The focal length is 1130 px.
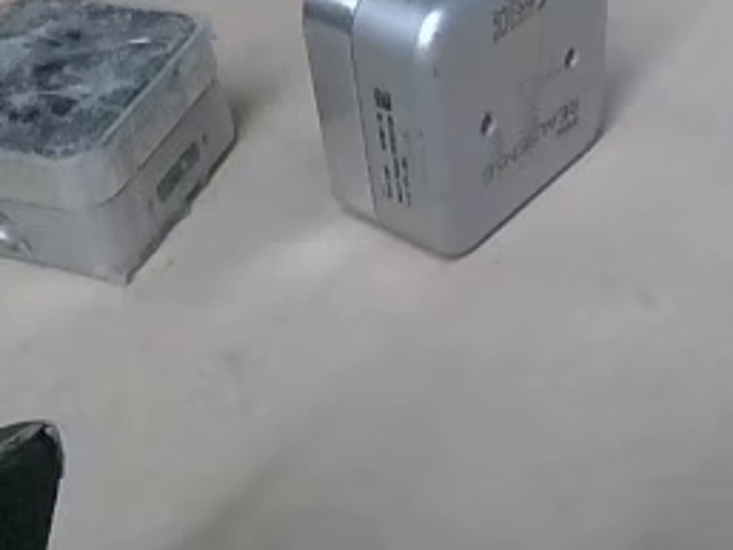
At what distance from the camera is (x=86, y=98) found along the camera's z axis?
169 millimetres

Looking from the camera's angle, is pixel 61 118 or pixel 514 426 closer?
pixel 514 426

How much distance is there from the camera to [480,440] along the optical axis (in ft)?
0.448

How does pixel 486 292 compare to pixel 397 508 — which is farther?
pixel 486 292

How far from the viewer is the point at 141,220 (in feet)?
0.567

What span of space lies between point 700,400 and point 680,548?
2.2 cm

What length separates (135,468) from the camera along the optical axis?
14.1cm

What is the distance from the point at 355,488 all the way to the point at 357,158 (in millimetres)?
52

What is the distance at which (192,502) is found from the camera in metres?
0.135

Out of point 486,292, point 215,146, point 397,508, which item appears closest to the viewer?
point 397,508

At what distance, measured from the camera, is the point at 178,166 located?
0.178 metres

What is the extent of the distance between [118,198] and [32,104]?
0.75 inches

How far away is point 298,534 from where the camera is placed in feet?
0.426

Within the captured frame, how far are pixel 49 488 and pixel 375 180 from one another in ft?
0.267

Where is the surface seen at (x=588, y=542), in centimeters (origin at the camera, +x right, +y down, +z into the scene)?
(2.5, 3.0, 12.4)

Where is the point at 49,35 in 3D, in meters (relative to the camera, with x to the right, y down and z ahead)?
(-0.050, -0.038, 0.182)

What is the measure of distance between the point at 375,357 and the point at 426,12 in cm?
4.4

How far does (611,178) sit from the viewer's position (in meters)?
0.170

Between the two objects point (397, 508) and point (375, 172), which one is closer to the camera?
point (397, 508)

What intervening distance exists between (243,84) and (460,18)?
0.225 ft

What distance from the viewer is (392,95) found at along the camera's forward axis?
0.151m

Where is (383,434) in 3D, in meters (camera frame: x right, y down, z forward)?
(0.002, 0.020, 0.139)

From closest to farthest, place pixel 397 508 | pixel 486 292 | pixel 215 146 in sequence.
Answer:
pixel 397 508, pixel 486 292, pixel 215 146
